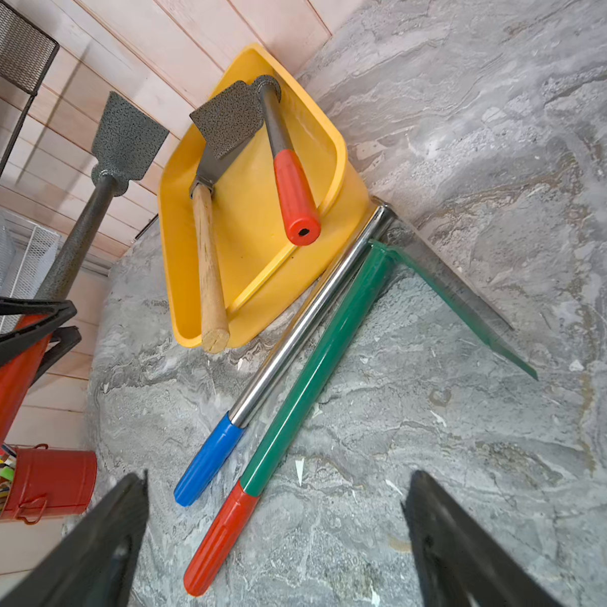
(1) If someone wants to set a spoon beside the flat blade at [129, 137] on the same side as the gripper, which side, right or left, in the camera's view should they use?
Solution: Right
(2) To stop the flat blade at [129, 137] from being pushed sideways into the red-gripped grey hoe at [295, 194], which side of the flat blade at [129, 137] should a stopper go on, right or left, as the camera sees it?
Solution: Right
